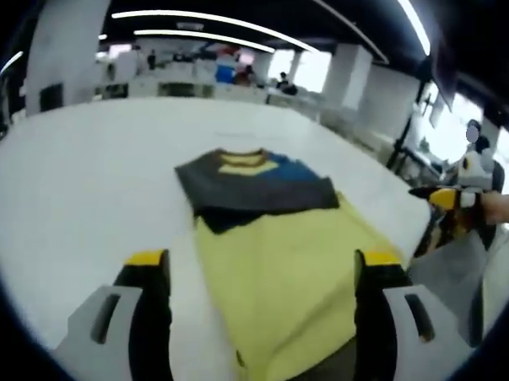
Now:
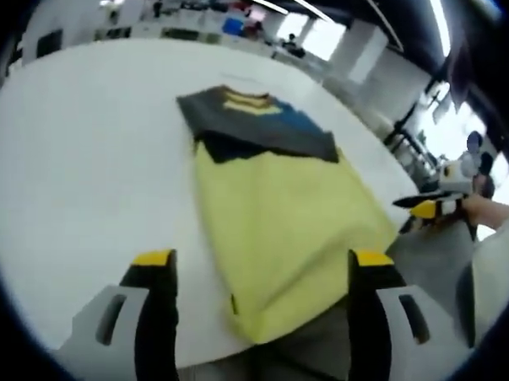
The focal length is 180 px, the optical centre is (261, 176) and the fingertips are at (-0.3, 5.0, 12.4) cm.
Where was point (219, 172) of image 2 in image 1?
[219, 243]
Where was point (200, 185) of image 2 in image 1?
[202, 257]
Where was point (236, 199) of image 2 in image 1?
[237, 267]
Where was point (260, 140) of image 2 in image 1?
[257, 205]
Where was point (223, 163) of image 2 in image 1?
[222, 233]
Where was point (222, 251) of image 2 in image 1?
[226, 315]
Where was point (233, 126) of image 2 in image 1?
[230, 195]
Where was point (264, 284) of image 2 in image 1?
[268, 339]
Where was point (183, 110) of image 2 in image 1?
[181, 181]
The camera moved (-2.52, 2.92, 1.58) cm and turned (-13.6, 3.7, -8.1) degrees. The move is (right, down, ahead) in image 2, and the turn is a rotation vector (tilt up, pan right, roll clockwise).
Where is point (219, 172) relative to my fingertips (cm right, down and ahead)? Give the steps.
Same point in image 1: (219, 243)
Lens distortion: too large to triangulate
Depth ≈ 20.2 cm
Right of the camera = (x - centre x) * depth / focal length = (219 - 261) * 20.2 / 180 = -4.7 cm
Down from the camera = (y - centre y) * depth / focal length = (172 - 176) * 20.2 / 180 = -0.4 cm
Offset = (right, down, depth) - fingertips = (-4.7, -0.4, 20.2) - (-0.3, 5.0, 12.4) = (-4.4, -5.4, 7.8) cm
Would the fingertips close on that exact spot? no
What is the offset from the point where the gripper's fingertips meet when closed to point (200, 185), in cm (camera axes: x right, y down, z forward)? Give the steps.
Same point in image 1: (202, 257)
Lens distortion: too large to triangulate
Depth ≈ 17.9 cm
Right of the camera ≈ -6.3 cm
Down from the camera ≈ 0.9 cm
Offset = (right, down, depth) - fingertips = (-6.3, 0.9, 17.9) - (-0.3, 5.0, 12.4) = (-6.0, -4.1, 5.5) cm
Would the fingertips close on that exact spot? no
